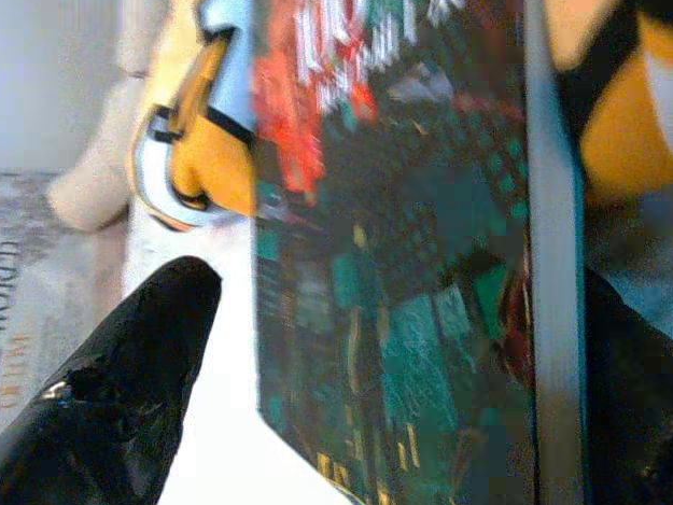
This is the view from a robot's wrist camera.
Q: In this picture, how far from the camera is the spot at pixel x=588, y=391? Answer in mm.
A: 73 mm
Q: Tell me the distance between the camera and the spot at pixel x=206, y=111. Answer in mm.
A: 213 mm
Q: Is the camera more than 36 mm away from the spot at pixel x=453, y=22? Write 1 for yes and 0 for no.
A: 1
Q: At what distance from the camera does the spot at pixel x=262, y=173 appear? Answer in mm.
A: 185 mm
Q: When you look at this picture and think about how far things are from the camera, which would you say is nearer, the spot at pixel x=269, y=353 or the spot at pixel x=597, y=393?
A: The spot at pixel x=597, y=393
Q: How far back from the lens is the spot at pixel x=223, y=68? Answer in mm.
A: 211 mm
